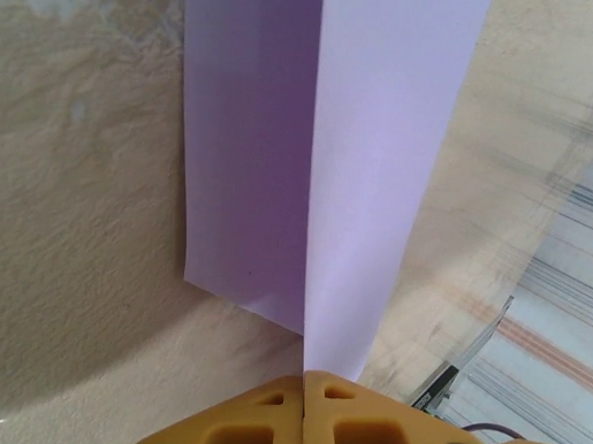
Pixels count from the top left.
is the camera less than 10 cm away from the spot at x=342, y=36 Yes.
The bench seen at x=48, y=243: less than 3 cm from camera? No.
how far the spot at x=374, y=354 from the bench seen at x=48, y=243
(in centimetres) 19.7 cm.
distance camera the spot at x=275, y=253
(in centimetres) 8.0 cm.
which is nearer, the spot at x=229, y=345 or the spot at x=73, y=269 The spot at x=73, y=269.
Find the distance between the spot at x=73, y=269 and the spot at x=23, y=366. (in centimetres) 1.9 cm.
